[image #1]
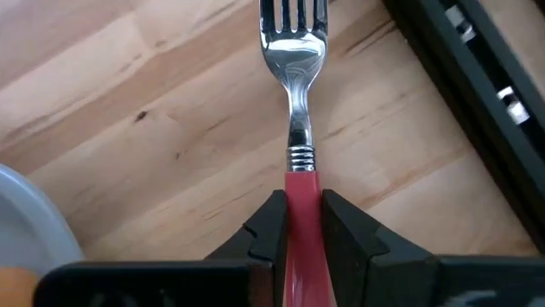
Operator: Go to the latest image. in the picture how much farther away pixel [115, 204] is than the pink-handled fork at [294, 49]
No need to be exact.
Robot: 3 cm
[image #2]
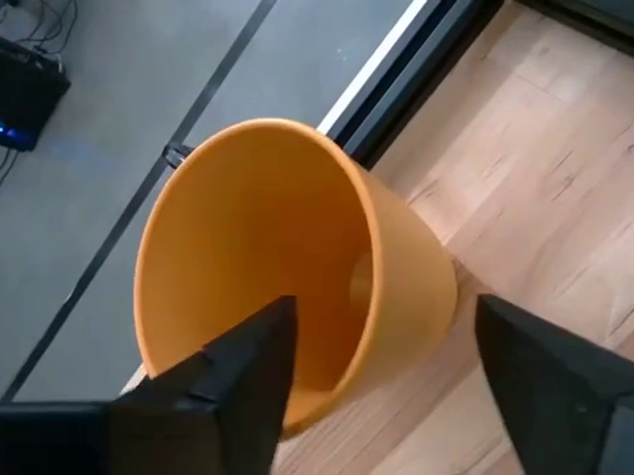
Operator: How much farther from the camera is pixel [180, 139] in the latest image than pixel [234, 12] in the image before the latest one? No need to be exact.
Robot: 156 cm
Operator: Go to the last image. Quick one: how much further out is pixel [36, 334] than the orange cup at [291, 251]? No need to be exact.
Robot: 191 cm
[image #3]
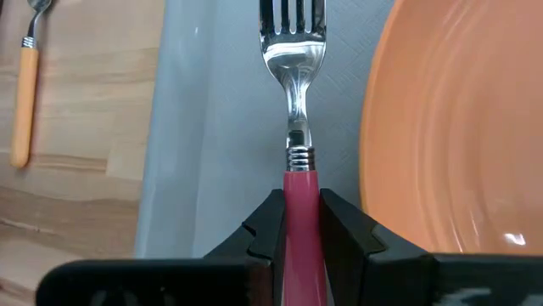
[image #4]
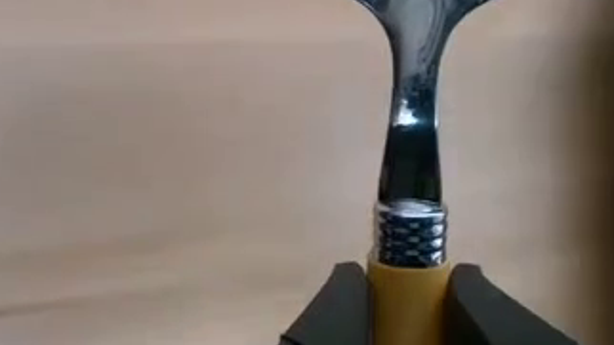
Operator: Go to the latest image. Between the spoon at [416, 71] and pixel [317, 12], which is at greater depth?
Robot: pixel [317, 12]
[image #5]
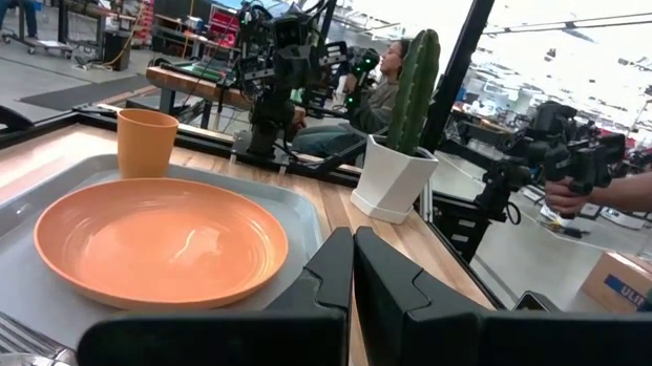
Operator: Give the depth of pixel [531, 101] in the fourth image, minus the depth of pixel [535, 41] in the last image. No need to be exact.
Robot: -432 cm
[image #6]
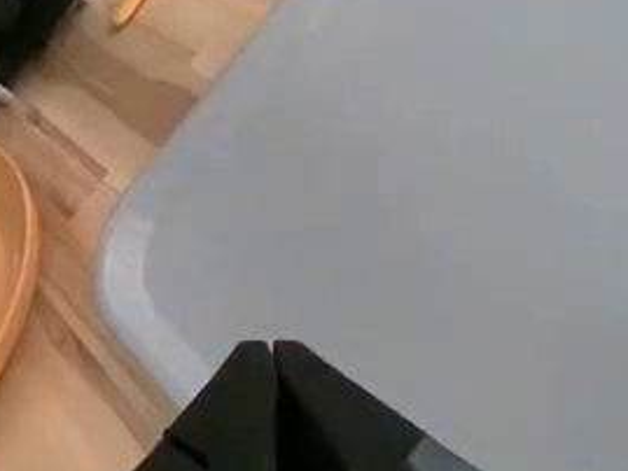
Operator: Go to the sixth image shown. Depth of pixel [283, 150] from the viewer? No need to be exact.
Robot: 43 cm
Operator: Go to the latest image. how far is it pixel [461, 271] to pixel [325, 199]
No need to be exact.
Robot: 9 cm
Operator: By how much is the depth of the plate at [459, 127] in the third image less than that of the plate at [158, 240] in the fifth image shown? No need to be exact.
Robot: 30 cm
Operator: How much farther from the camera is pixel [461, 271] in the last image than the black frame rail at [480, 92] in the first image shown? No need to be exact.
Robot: 25 cm
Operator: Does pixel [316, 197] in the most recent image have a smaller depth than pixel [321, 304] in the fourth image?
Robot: nope
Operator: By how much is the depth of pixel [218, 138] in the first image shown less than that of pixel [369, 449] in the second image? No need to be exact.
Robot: 6 cm
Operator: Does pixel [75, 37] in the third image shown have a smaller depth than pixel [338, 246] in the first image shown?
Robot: nope
